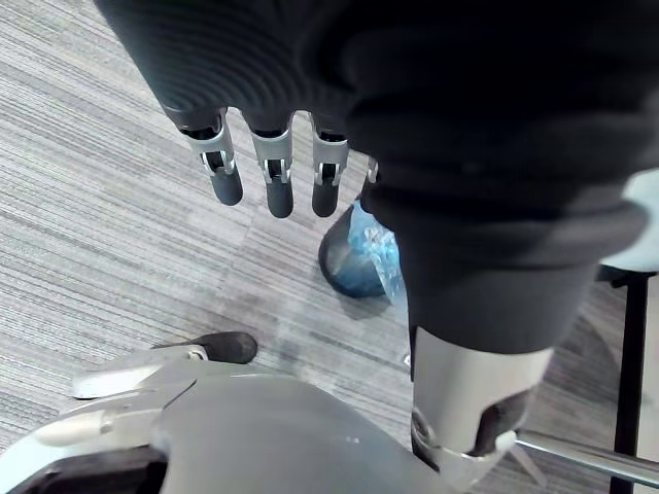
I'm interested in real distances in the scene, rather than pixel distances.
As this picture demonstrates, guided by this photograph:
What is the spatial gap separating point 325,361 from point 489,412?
565mm

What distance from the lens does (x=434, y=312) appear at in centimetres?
7.1

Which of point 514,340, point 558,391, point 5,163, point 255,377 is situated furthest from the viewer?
point 558,391

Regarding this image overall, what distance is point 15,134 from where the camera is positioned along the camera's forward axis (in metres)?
0.502

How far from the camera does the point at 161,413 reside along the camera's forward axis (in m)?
0.105

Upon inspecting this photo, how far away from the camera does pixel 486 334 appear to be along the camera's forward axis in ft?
0.219

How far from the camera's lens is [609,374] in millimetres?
852

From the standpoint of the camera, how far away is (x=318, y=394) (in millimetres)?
112

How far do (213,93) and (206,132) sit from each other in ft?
0.136

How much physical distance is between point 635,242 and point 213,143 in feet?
0.427

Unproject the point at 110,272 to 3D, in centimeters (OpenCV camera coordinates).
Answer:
(-37.6, 2.7, 51.6)

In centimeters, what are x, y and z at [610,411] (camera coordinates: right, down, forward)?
(73.0, 41.7, 82.7)

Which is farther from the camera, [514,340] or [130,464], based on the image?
[130,464]

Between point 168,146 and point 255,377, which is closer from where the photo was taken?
point 255,377

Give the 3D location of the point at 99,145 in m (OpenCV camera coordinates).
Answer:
(-0.415, -0.192, 0.541)

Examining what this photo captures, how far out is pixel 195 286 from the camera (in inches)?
21.84

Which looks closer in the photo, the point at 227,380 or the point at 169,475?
the point at 169,475

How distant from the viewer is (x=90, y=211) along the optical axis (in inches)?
20.50

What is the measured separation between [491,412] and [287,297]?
1.802 feet

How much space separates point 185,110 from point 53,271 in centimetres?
57.7

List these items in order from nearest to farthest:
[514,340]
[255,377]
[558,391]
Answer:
[514,340], [255,377], [558,391]

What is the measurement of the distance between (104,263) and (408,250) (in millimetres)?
601

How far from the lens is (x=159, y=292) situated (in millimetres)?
534
